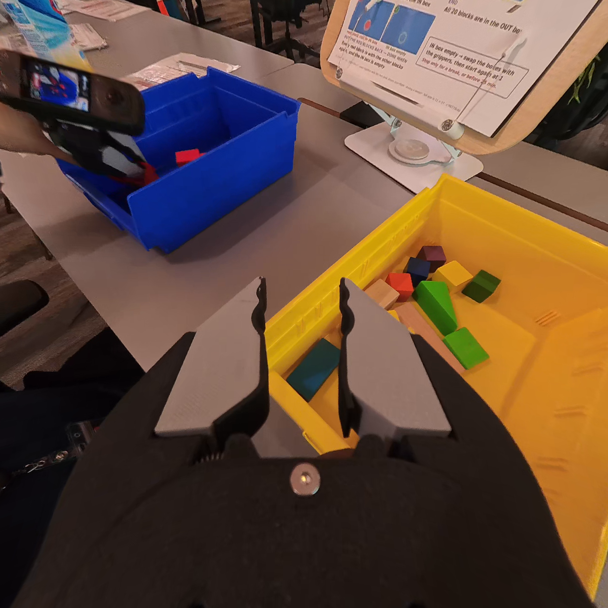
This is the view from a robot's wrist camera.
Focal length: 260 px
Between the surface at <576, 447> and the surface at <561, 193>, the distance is 456 mm.
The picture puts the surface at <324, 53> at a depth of 408 mm.
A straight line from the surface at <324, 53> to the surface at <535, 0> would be 270 mm long.
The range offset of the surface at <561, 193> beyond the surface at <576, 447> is 256 mm.
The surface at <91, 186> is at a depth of 346 mm.
